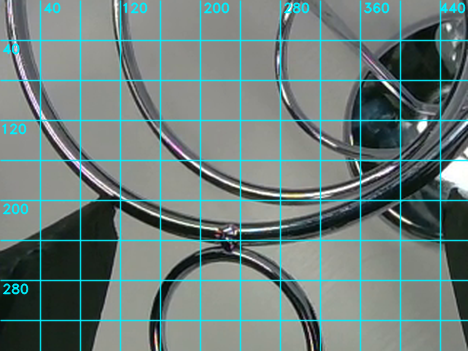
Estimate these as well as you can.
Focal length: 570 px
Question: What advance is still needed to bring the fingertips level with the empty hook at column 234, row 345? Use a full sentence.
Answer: Depth-wise, along the approach, the empty hook at column 234, row 345 lies in front of the fingers by 0.060 m.

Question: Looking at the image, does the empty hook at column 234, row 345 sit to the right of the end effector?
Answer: no

